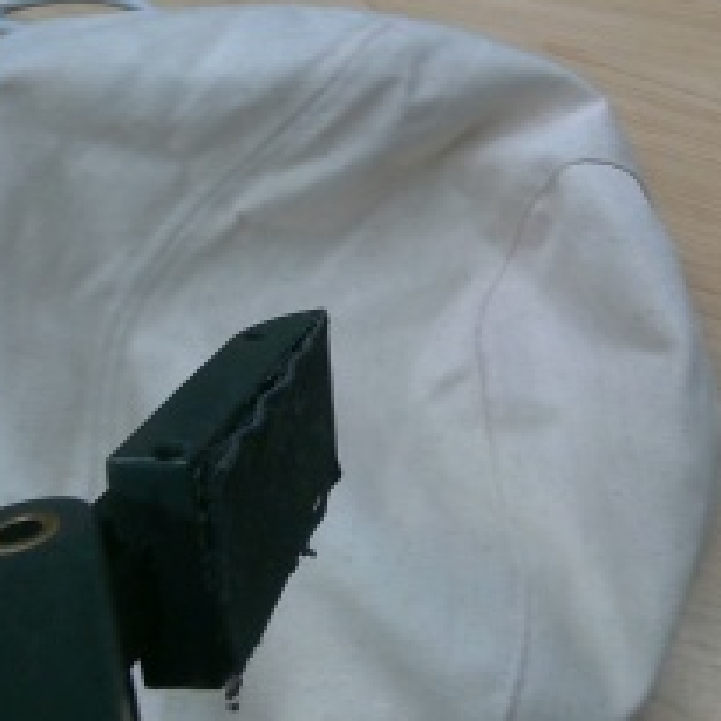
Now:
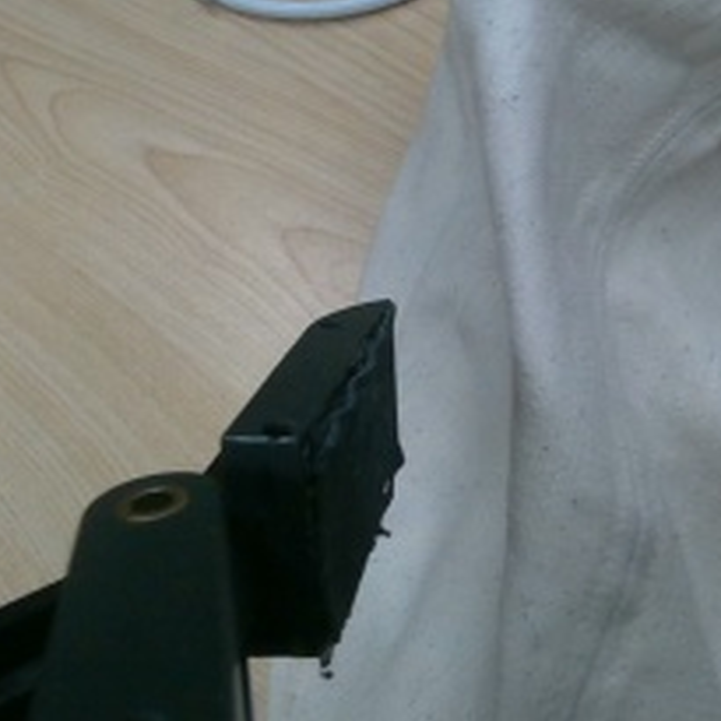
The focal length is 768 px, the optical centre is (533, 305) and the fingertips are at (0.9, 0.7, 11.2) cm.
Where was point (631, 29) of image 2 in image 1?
[115, 140]
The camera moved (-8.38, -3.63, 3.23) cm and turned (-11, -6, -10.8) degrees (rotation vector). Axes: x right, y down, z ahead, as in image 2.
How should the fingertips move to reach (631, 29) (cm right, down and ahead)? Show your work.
In image 1: (115, 140)
Lens distortion: small
Without the rotation = (115, 140) rotated by (11, 6, 10.8) degrees = (241, -82)
Parallax in x = 241 − 631 = -390 px
Pixels from centre = 241 − 533 = -292 px
Depth = (focal length × move right − pixels from centre × move ahead) / parallax = (768 × (-8.38) − (-292) × 3.23) / (-390) = (-6435.84 − (-943.16)) / (-390) = -5492.68 / (-390) = 14.1 cm
Right of the camera = (x − centre x) × depth / focal length = (631 − 533) × 14.1 / 768 = 1.8 cm
Down from the camera = (y − centre y) × depth / focal length = (29 − 305) × 14.1 / 768 = -5.1 cm
From the fingertips = (right, down, depth) − fingertips = (1.8, -5.1, 14.1) − (0.9, 0.7, 11.2) = (0.9, -5.8, 2.9) cm
Is that point where the fingertips would close? no
